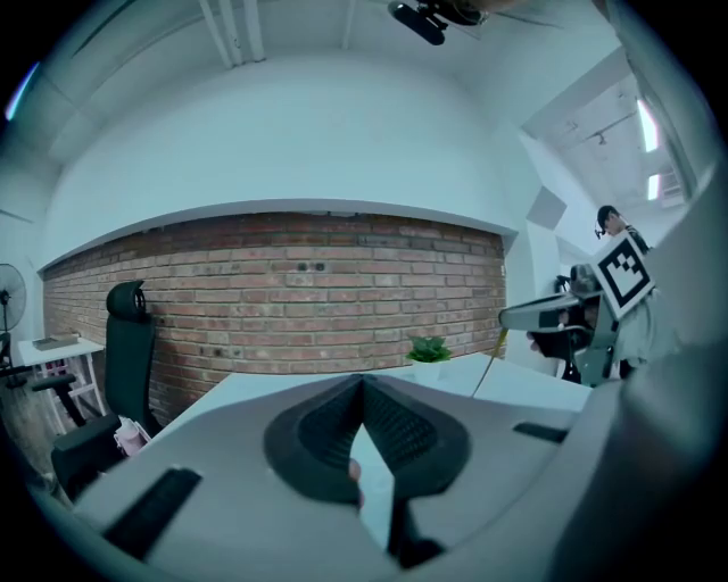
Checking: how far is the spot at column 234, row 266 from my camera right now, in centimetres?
About 61.3cm
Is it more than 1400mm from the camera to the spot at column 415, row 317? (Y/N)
N
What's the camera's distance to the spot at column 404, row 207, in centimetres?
About 63.2cm
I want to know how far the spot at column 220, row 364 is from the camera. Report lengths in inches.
About 22.5in
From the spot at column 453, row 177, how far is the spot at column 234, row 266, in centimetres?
About 106.0cm
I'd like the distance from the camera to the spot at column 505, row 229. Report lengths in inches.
About 29.6in
